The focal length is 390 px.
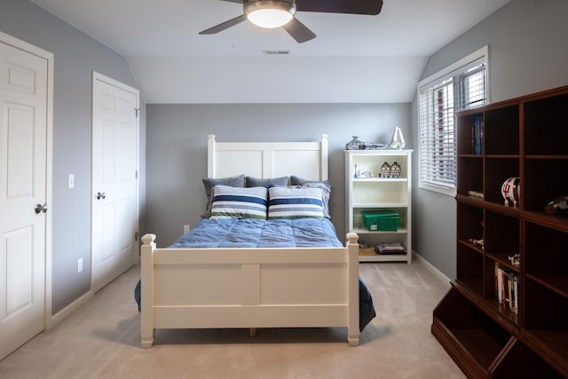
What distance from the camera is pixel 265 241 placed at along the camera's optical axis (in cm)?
292

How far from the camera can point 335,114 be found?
476 centimetres

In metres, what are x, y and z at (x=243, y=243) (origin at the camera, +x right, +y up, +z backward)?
(-0.29, -0.39, -2.87)

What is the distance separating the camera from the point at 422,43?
378 cm

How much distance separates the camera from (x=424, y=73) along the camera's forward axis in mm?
4344

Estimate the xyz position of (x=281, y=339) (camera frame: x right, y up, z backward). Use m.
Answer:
(-0.01, -0.99, -2.61)

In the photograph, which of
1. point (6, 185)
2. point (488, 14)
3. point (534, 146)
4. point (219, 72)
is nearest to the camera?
point (534, 146)

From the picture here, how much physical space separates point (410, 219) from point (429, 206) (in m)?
0.31

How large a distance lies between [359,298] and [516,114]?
4.81 feet

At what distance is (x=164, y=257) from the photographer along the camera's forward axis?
248 cm

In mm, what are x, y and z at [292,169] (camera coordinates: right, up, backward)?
(100, 242, -4668)

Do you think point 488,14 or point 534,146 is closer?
point 534,146

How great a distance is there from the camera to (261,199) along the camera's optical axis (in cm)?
404

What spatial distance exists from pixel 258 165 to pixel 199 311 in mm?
2437

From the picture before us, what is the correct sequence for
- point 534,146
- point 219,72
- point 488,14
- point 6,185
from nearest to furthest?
point 534,146 < point 6,185 < point 488,14 < point 219,72

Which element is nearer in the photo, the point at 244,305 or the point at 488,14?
the point at 244,305

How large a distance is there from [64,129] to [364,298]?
102 inches

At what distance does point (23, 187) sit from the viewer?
261cm

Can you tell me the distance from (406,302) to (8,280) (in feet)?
9.53

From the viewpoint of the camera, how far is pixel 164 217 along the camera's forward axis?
189 inches

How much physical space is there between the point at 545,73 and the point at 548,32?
24 cm

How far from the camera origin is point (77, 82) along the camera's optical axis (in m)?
3.25

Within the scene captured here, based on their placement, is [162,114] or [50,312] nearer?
[50,312]
